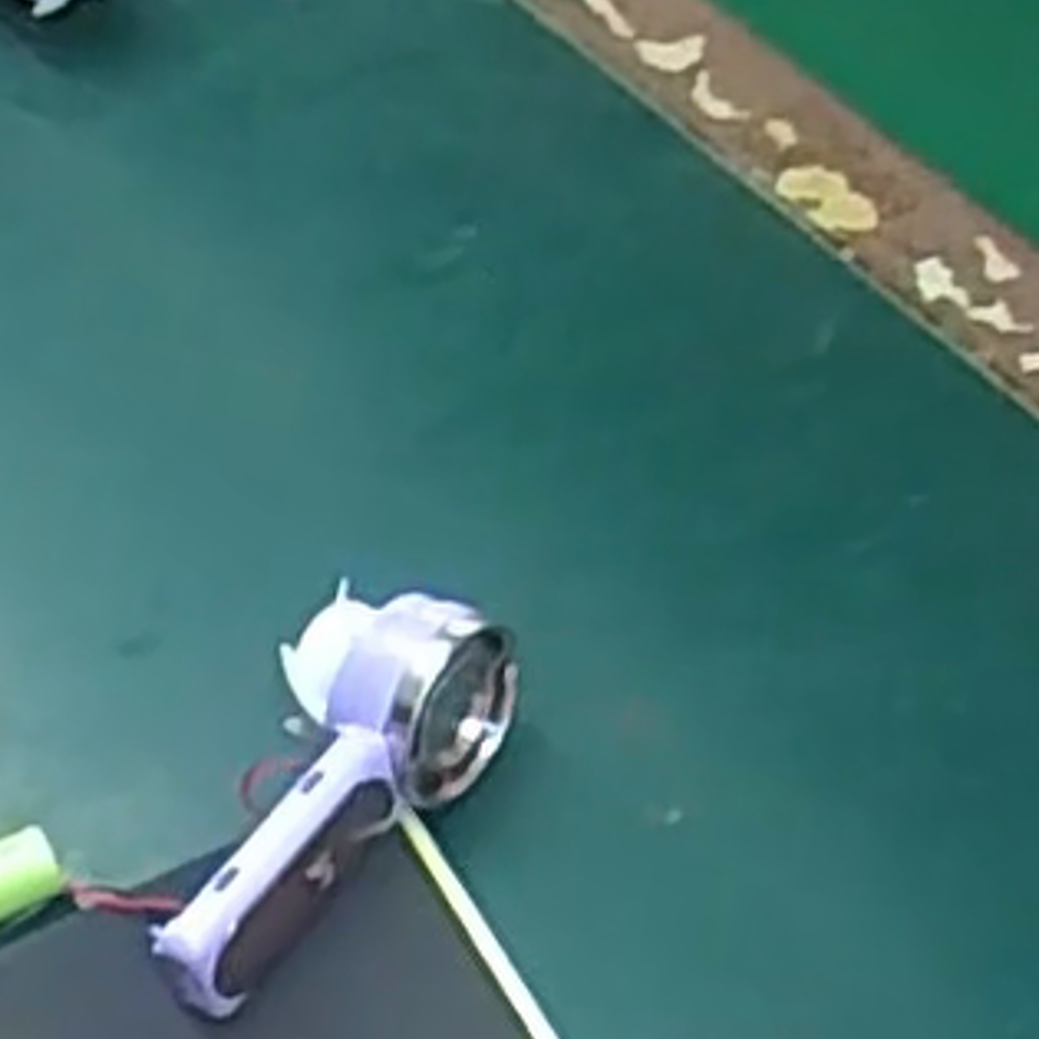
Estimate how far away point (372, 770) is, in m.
0.375
